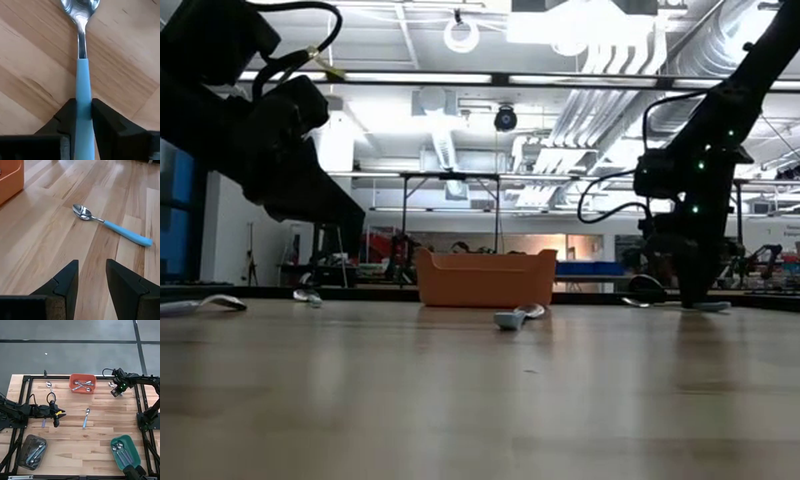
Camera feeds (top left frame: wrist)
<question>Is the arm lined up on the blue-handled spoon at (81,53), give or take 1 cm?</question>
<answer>No.</answer>
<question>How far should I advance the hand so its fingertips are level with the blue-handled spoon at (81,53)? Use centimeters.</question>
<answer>1.4 cm.</answer>
